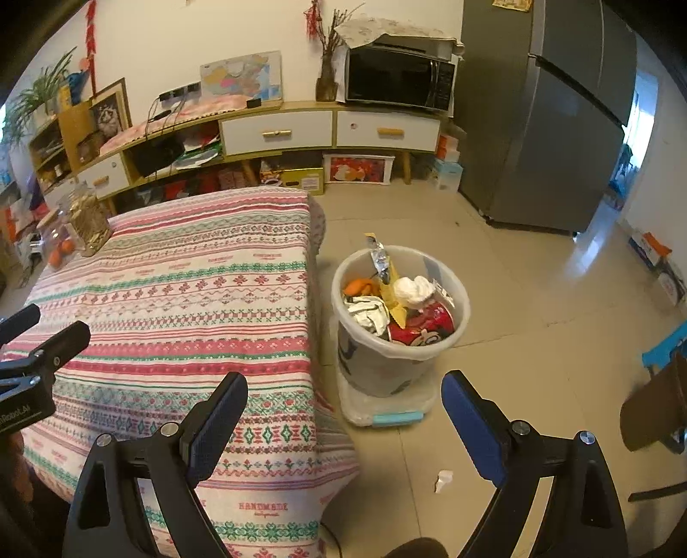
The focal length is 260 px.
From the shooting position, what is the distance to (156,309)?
0.925 feet

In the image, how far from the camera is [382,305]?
0.30 metres

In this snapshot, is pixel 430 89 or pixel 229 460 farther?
pixel 430 89

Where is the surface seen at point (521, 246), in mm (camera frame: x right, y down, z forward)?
(769, -245, 952)

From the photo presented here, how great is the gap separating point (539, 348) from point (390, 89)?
1.06m

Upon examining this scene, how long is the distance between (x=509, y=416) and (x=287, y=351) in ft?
1.82

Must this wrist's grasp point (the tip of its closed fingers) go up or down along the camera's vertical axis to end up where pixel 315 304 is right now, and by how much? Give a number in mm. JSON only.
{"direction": "up", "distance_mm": 33}

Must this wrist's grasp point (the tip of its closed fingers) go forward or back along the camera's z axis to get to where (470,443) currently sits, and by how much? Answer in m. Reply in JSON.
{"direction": "back", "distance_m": 0.053}

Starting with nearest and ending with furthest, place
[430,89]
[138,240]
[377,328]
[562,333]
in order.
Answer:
1. [377,328]
2. [138,240]
3. [562,333]
4. [430,89]

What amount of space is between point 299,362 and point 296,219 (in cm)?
26.1

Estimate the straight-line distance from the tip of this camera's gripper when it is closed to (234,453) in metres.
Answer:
0.14

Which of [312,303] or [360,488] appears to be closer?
[312,303]

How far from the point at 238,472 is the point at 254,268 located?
0.25m

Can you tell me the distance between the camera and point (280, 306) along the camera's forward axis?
298mm

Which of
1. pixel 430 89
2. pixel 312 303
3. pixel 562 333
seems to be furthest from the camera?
pixel 430 89

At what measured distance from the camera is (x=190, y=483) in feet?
0.16

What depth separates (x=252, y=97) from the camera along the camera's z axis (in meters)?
0.93

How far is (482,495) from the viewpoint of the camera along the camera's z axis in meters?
0.39

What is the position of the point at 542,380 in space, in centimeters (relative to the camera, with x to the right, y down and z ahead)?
(54.2, 21.4, 55.7)

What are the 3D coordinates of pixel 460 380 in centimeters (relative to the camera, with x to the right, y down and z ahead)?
(4.6, 3.1, 9.5)

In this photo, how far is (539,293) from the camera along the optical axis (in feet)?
2.53

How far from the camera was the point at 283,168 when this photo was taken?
1.04 meters

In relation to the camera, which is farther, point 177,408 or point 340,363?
point 340,363

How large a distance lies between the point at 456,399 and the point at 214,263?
1.136ft

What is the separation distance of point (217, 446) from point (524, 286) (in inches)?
39.20

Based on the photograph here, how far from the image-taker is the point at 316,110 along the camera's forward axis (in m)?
0.86

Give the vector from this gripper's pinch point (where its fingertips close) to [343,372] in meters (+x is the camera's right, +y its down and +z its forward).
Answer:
(-0.004, 0.080, 0.298)
